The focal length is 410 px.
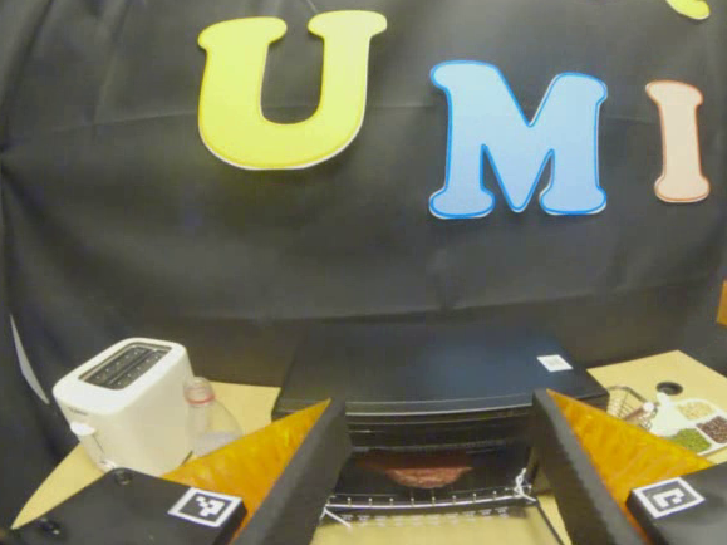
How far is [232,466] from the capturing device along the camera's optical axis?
10.5cm

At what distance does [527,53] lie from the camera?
0.600 meters

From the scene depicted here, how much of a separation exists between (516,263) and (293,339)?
0.447 meters

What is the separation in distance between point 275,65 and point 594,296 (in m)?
0.805

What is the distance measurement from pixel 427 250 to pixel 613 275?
40.0 cm

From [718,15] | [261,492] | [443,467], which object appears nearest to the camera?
[261,492]

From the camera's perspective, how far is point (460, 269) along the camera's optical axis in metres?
0.704

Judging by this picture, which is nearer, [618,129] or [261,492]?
[261,492]

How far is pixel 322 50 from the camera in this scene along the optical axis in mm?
615

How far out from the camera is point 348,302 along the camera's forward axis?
72.3 centimetres

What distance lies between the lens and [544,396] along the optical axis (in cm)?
14.2

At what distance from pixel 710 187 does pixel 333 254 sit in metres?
0.862

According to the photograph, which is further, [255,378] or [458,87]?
[255,378]

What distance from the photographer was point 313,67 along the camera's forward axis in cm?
62.6

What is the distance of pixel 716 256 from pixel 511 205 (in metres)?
0.592

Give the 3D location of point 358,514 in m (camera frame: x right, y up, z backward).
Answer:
(-0.021, -0.340, -0.412)

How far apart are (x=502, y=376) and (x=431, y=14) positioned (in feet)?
2.265

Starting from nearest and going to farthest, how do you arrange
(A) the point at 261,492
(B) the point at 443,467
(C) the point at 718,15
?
(A) the point at 261,492 < (B) the point at 443,467 < (C) the point at 718,15

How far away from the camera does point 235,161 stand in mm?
653

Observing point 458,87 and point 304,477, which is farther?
point 458,87

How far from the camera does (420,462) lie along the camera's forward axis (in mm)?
418

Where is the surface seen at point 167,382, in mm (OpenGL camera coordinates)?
(-283, -182, -507)

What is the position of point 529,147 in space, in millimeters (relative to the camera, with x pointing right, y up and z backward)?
(294, 252, -642)
